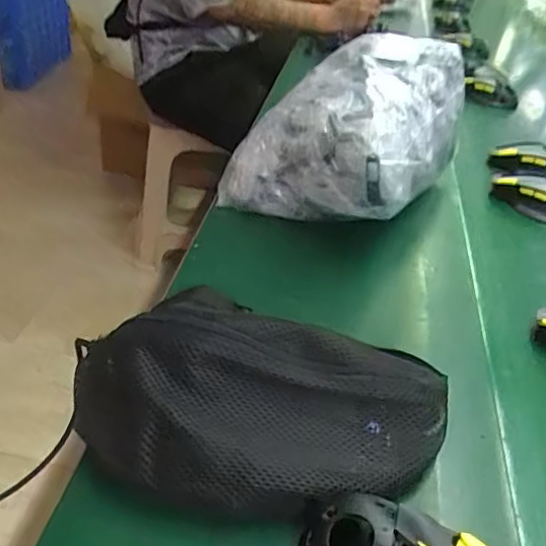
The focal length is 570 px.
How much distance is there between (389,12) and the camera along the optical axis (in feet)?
4.64

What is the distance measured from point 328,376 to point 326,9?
1.01m

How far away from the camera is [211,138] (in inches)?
56.51

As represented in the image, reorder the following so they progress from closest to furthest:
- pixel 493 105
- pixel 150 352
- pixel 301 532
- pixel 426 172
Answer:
pixel 301 532, pixel 150 352, pixel 426 172, pixel 493 105

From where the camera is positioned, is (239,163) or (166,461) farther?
(239,163)

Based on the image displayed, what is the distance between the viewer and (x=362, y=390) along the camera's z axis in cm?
40.1

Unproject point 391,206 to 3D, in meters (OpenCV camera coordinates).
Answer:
(0.118, -0.066, 0.570)

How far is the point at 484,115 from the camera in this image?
1.01 metres

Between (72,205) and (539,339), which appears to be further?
(72,205)

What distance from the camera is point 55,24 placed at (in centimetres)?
255.3

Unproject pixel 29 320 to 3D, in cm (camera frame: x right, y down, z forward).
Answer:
(-62.1, 12.1, 146.2)

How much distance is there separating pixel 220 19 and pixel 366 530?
117.4cm

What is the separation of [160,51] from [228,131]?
0.778ft

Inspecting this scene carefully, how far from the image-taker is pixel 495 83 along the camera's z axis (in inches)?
39.38

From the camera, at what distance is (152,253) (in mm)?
1671

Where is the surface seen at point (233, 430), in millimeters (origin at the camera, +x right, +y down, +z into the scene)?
(-25, 102, 370)

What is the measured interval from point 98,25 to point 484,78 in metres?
1.15

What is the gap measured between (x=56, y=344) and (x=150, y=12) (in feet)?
2.65

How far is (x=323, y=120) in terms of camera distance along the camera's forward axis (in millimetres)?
570

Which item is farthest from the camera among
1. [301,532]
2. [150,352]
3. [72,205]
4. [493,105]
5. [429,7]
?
[72,205]

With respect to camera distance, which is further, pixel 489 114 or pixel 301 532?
pixel 489 114

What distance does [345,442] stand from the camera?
1.258 feet

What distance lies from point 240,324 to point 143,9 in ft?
3.37
